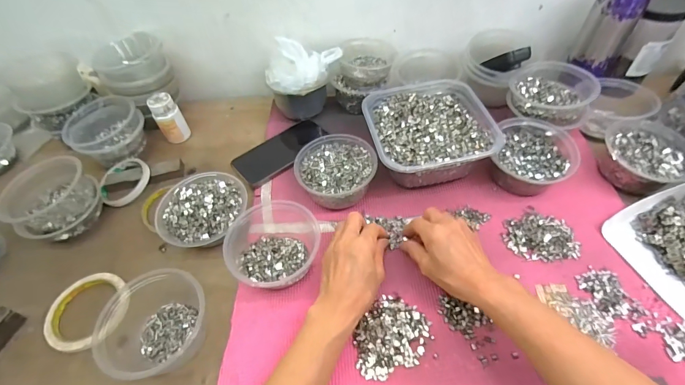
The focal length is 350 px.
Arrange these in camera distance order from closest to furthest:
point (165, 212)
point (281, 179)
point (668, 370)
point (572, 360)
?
point (572, 360)
point (668, 370)
point (165, 212)
point (281, 179)

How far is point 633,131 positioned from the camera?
51.2 cm

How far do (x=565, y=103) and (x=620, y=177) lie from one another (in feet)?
0.421

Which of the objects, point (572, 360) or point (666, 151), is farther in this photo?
point (666, 151)

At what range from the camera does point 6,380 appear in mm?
406

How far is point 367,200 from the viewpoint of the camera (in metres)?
0.518

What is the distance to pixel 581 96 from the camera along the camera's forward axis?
529 millimetres

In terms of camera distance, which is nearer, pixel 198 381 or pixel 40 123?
pixel 198 381

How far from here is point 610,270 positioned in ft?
1.377

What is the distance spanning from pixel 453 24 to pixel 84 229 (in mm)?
679

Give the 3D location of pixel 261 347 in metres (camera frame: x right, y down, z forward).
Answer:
(-0.093, 0.178, 0.401)

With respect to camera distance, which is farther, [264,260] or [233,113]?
[233,113]

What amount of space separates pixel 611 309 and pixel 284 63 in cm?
57.7

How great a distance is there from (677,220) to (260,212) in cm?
54.0

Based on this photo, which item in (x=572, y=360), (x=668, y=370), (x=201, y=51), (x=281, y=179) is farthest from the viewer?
(x=201, y=51)

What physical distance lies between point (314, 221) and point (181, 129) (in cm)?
34.3

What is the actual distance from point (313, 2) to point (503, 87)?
1.136 feet

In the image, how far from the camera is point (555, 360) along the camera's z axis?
29.6 cm

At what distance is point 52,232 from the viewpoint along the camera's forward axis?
50.0 centimetres

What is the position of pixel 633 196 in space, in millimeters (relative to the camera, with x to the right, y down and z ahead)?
(401, 5, 481)

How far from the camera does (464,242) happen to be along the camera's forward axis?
381mm

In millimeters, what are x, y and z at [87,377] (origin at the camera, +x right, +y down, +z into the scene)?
(-295, 214, 404)

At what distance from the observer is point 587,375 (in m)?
0.280
